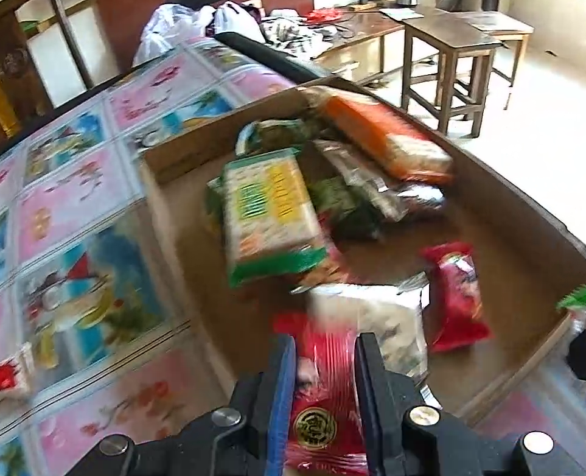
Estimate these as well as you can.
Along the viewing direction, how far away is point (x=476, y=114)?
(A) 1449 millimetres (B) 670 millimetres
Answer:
(A) 1449 millimetres
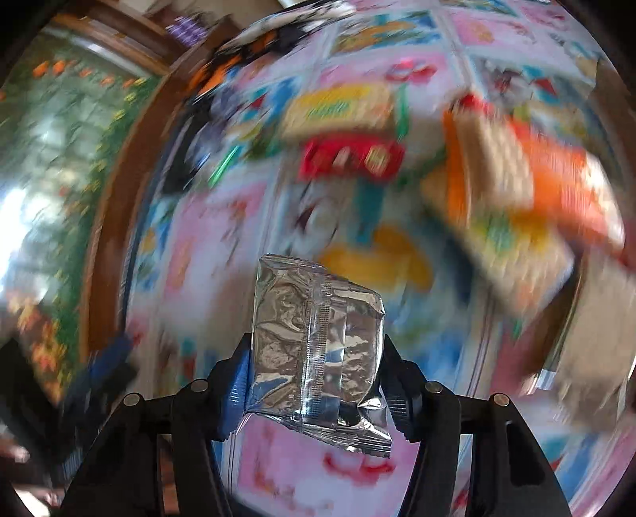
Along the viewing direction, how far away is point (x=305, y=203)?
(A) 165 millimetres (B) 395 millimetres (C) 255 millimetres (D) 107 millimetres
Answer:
(A) 165 millimetres
